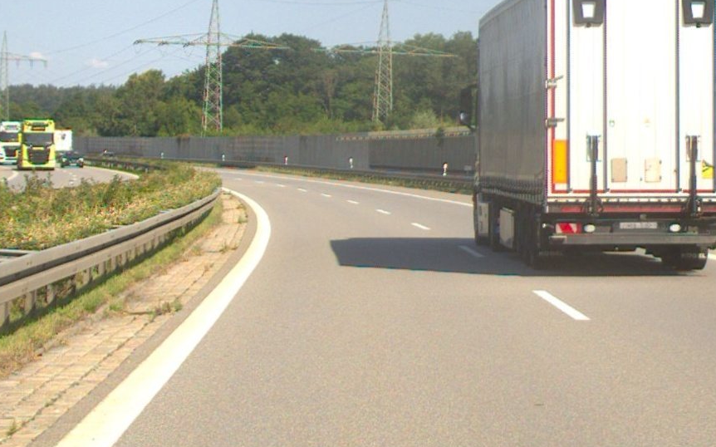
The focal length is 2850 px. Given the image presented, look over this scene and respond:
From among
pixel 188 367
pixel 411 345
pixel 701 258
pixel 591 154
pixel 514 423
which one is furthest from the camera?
pixel 701 258

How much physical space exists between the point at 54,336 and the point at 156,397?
4451 millimetres

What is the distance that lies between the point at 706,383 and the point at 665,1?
1626cm

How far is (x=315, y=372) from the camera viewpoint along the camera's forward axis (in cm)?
2039

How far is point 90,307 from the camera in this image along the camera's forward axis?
2707 centimetres

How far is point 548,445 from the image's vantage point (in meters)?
15.5

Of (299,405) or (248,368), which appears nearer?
(299,405)

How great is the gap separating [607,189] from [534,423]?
1913 cm

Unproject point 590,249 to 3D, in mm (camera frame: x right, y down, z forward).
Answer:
(3073, 341, 37531)

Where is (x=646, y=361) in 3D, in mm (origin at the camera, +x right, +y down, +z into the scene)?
(2222, 1058, 21866)

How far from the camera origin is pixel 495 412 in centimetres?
1747

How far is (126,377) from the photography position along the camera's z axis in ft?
66.8

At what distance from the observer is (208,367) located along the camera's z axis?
69.2 feet

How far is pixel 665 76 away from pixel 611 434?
1978 centimetres

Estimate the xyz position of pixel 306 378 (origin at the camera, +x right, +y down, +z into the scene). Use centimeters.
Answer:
(-37, 109, 2022)

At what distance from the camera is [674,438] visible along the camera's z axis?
15.8 meters

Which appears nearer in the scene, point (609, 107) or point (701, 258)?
point (609, 107)

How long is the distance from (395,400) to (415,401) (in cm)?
13

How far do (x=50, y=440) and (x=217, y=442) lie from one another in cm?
91

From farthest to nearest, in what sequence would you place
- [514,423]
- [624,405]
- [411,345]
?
[411,345] > [624,405] > [514,423]

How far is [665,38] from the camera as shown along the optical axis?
117ft

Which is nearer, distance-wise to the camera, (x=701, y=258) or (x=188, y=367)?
(x=188, y=367)

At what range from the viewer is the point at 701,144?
35620mm
